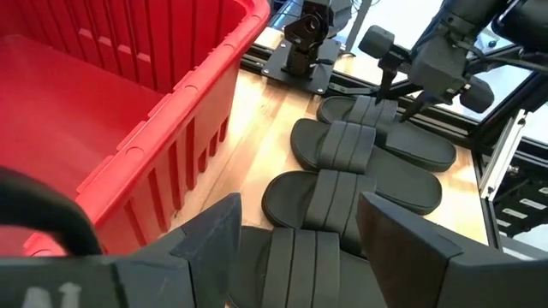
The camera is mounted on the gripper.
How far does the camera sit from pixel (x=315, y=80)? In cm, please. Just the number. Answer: 53.3
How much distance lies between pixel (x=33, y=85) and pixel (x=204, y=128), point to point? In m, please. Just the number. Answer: 0.315
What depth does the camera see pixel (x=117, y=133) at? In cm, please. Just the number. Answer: 39.6
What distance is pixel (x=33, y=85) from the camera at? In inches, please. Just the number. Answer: 16.3
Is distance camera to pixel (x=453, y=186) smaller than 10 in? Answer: No
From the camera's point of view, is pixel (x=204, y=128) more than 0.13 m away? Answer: Yes
